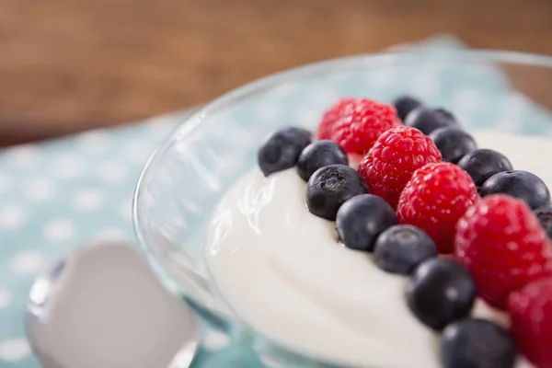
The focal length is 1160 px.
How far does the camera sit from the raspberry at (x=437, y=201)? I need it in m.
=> 0.275 m
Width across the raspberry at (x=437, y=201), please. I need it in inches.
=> 0.7 in
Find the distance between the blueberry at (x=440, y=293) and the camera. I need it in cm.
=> 25.2 cm
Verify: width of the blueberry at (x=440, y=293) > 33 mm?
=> no
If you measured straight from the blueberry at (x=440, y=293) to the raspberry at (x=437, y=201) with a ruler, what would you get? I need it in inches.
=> 1.2 in
